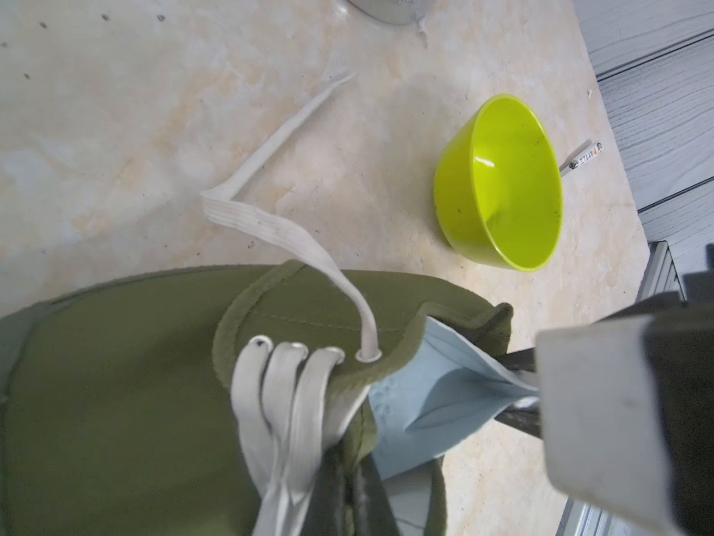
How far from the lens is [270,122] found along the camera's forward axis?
0.544 ft

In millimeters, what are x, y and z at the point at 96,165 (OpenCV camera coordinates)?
(-109, -40, 119)

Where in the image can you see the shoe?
(109,395)

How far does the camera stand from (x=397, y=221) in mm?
214

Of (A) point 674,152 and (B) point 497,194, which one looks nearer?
(B) point 497,194

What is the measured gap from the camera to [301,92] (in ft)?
0.587

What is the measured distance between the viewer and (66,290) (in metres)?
0.110

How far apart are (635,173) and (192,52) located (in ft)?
2.200

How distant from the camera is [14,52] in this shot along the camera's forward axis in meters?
0.109

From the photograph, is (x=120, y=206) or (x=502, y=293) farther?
(x=502, y=293)

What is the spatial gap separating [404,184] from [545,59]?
0.284 metres

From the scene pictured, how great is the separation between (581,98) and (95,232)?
1.737 feet

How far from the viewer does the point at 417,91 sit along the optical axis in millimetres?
237

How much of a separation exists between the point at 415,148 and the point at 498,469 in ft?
0.834

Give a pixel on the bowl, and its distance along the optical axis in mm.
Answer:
(499, 185), 254 mm

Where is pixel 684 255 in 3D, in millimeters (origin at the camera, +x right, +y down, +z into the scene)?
(584, -21, 580)

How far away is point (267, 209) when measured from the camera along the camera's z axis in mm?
160

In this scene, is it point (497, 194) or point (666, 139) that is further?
point (666, 139)

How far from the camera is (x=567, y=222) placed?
36.6 centimetres
